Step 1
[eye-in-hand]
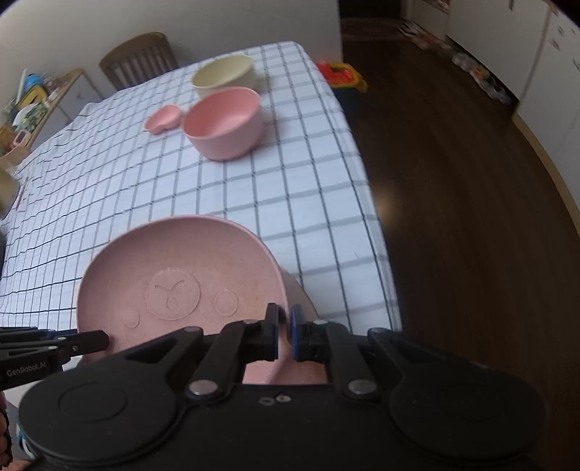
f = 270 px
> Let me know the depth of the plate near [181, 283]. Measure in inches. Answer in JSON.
{"answer_in": 7.4}
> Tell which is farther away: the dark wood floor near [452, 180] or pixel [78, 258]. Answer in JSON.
{"answer": "dark wood floor near [452, 180]"}
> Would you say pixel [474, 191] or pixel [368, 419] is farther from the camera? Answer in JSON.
{"answer": "pixel [474, 191]"}
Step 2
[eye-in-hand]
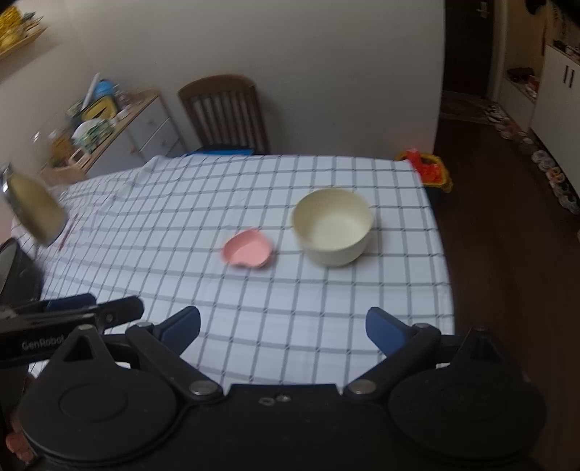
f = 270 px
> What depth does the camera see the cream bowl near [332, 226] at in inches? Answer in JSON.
{"answer_in": 16.6}
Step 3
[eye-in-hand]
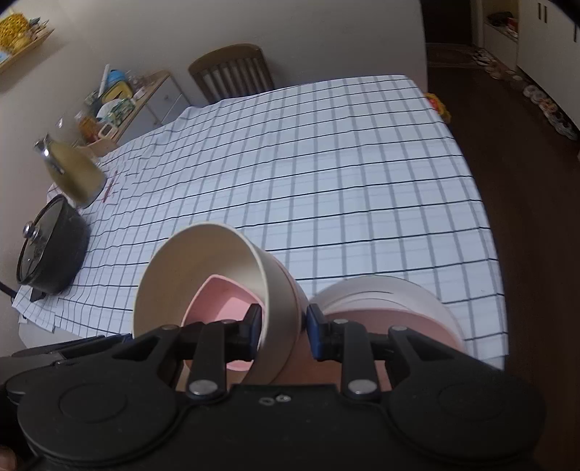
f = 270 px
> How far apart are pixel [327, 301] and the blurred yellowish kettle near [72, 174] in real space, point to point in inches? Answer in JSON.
{"answer_in": 31.9}
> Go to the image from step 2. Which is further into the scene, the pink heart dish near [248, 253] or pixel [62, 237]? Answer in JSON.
{"answer": "pixel [62, 237]"}
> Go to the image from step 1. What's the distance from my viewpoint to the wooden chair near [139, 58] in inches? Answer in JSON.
{"answer_in": 36.7}
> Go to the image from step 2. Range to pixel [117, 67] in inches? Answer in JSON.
{"answer_in": 36.9}
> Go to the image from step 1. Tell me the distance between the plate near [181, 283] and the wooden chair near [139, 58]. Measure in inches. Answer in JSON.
{"answer_in": 53.2}
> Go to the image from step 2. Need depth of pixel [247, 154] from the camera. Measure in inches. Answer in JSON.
{"answer_in": 44.4}
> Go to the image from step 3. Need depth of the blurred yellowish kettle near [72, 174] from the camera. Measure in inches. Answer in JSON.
{"answer_in": 24.1}
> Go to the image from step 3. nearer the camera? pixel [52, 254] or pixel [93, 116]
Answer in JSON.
{"answer": "pixel [52, 254]"}
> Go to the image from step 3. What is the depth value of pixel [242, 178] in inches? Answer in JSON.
{"answer_in": 19.3}
